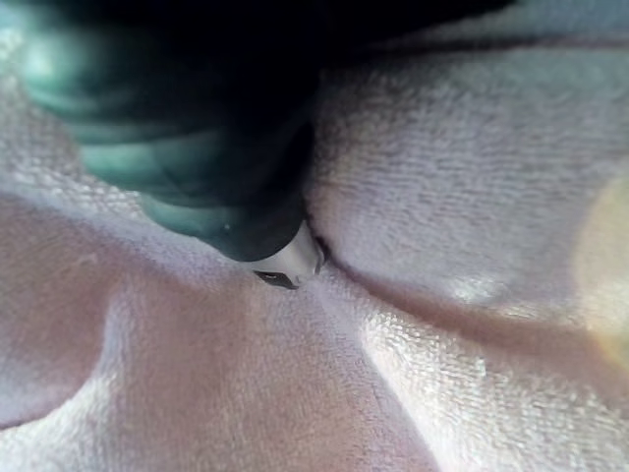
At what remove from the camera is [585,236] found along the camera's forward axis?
3.54 inches

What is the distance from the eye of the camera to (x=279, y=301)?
3.78 inches

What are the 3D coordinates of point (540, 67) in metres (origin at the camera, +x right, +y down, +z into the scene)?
(0.045, -0.034, 0.055)

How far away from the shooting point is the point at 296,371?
92 mm

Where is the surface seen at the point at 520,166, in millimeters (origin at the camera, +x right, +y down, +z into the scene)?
(52, -19, 71)

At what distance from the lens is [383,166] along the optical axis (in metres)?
0.08

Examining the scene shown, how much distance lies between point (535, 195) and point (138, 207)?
0.357ft

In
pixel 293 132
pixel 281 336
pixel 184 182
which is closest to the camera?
pixel 184 182

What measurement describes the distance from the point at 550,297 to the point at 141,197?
0.13 meters

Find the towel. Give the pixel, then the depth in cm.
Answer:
(442, 198), 8.2 cm

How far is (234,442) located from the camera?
9.3cm

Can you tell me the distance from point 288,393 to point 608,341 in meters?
0.11

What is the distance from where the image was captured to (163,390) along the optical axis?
8.7cm

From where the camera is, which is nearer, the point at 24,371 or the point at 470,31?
the point at 470,31

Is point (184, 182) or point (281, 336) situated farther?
point (281, 336)

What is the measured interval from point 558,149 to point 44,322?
0.15 meters

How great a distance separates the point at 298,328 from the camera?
93 mm

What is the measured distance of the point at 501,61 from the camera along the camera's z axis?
0.06 m
